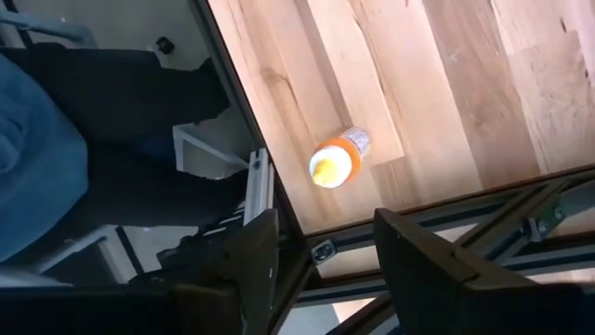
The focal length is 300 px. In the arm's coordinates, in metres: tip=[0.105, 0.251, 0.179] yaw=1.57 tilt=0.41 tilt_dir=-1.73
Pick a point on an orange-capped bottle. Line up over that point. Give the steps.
Orange-capped bottle: pixel (336, 163)
Going straight down, the gripper lands at: (395, 133)
Offset right in the picture ≈ -0.026 m
Offset up in the picture ≈ -0.006 m
Picture right, in the arm's axes = (cos(yaw), sin(yaw)) = (cos(1.57), sin(1.57)) = (0.001, 1.000)
Picture up, in the arm's axes = (-sin(yaw), cos(yaw)) = (-1.000, 0.001)
Move = offset right × picture right + offset up × picture up = -0.026 × (0.001, 1.000) + (-0.006) × (-1.000, 0.001) = (0.006, -0.026) m
Target = tip + move = (0.105, 0.251) + (0.006, -0.026) = (0.111, 0.225) m
Distance to move = √(0.006² + (-0.026)²) = 0.027 m
Lined up before the move (within 0.02 m)? 0.027 ≥ 0.02, so no
